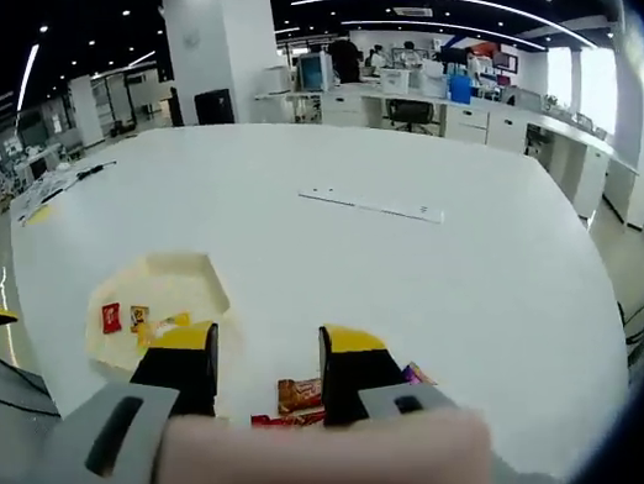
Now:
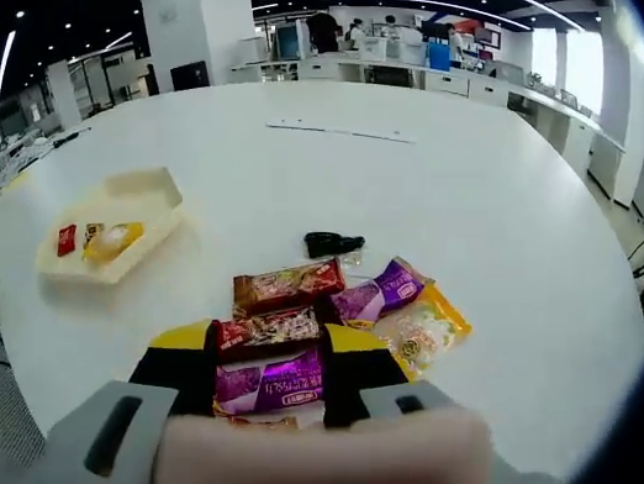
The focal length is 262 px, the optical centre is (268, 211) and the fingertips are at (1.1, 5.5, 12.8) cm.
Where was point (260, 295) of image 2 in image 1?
[302, 398]
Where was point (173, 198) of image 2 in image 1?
[218, 295]
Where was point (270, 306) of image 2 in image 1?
[308, 405]
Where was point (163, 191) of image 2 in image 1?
[204, 279]
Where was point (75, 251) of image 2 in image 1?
[122, 331]
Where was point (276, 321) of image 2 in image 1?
[313, 419]
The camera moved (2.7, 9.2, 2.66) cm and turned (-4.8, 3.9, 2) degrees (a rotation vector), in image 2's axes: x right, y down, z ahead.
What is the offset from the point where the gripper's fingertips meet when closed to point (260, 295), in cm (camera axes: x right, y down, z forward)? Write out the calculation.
Same point in image 1: (302, 398)
Lens distortion: too large to triangulate
Depth by eye ≈ 18.0 cm
Right of the camera ≈ -0.5 cm
Down from the camera ≈ 6.0 cm
From the fingertips = (right, down, depth) − fingertips = (-0.5, 6.0, 18.0) − (1.1, 5.5, 12.8) = (-1.6, 0.5, 5.2) cm
Between the fingers? no
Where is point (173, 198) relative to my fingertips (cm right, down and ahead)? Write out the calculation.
Same point in image 1: (218, 295)
Lens distortion: small
Without the rotation = (218, 295) rotated by (4.8, -3.9, -2) degrees = (203, 274)
Parallax in y = 274 − 198 = 76 px
Pixels from centre = 274 − 211 = 63 px
Depth = (focal length × move down − pixels from centre × move ahead) ÷ parallax = (262 × 9.2 − 63 × 2.66) ÷ 76 = (2410.4 − 167.58) ÷ 76 = 2242.82 ÷ 76 = 29.5 cm
Right of the camera ≈ -11.3 cm
Down from the camera ≈ -1.5 cm
From the fingertips = (right, down, depth) − fingertips = (-11.3, -1.5, 29.5) − (1.1, 5.5, 12.8) = (-12.4, -7.0, 16.7) cm
Between the fingers? no
